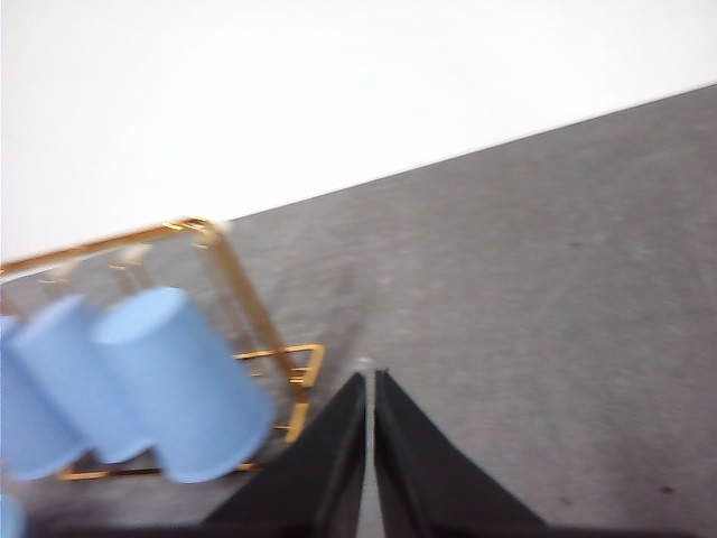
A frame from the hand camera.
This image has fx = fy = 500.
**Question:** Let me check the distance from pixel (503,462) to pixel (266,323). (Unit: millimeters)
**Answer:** Roughly 189 millimeters.

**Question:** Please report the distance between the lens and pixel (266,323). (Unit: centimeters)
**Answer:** Roughly 37.7 centimeters.

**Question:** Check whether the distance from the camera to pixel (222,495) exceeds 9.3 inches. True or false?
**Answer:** True.

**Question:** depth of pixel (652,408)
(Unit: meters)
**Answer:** Roughly 0.304 meters.

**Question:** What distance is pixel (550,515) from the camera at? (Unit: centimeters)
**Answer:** Roughly 27.4 centimeters.

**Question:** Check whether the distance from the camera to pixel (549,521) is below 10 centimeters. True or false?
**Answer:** False.

